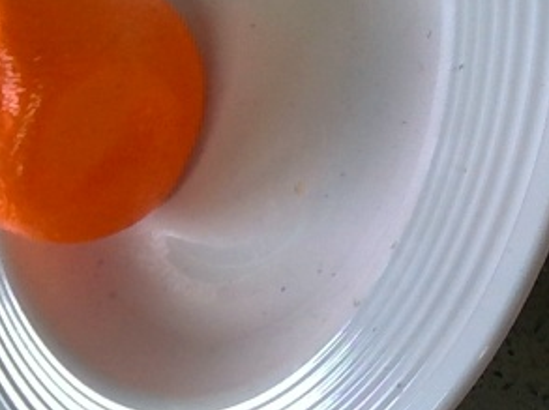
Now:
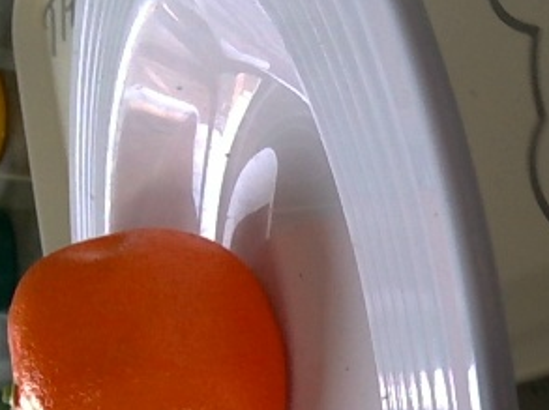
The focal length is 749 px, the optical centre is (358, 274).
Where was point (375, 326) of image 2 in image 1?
moved
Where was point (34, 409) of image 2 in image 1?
moved
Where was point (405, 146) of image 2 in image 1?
moved
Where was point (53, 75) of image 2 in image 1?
out of view
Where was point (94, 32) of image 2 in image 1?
out of view
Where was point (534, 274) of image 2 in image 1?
out of view
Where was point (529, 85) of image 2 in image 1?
out of view
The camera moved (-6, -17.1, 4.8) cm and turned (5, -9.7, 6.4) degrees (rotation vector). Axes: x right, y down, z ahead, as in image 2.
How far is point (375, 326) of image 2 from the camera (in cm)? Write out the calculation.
Same point in image 1: it moved, so can't triangulate
Depth ≈ 7.9 cm
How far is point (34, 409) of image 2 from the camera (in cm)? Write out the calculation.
Same point in image 1: it moved, so can't triangulate
Depth ≈ 14.5 cm
